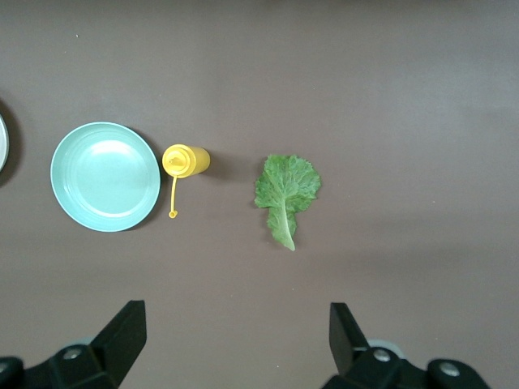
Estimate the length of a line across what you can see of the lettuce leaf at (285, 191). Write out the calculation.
Physical size ≈ 14.0 cm
Endpoints: (270, 228), (299, 157)
Apparent size = √((299 - 270)² + (228 - 157)²) = 77 px
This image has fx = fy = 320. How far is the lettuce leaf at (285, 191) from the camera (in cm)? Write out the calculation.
Depth = focal length × physical size / apparent size = 320 × 14.0 / 77 = 58.2 cm
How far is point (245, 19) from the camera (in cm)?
54.5
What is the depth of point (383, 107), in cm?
56.4
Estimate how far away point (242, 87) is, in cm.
56.1
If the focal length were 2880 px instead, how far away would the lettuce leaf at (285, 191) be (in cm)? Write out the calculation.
Depth = focal length × physical size / apparent size = 2880 × 14.0 / 77 = 523.6 cm
